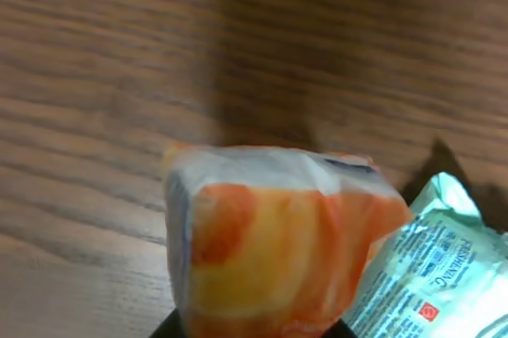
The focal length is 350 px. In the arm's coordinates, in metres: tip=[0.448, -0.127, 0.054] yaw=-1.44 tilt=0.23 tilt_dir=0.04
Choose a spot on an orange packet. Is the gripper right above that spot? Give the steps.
Orange packet: pixel (268, 264)
Spot straight below the gripper: (243, 234)
Error right in the picture ≈ 0.004 m
Error up in the picture ≈ 0.027 m, ignoring height (the point only appears below the landing spot because of the viewpoint)
Picture right, in the arm's axes = (cos(yaw), sin(yaw)) = (cos(-1.44), sin(-1.44)) = (0.130, -0.991)
Picture up, in the arm's axes = (-sin(yaw), cos(yaw)) = (0.991, 0.130)
Move = error right × picture right + error up × picture up = 0.004 × (0.130, -0.991) + 0.027 × (0.991, 0.130) = (0.027, 0.000) m
Target = tip + move = (0.448, -0.127) + (0.027, 0.000) = (0.475, -0.127) m
Length of the move = √(0.027² + 0.000²) = 0.027 m
Lined up (within 0.02 m)? 0.027 ≥ 0.02, so no
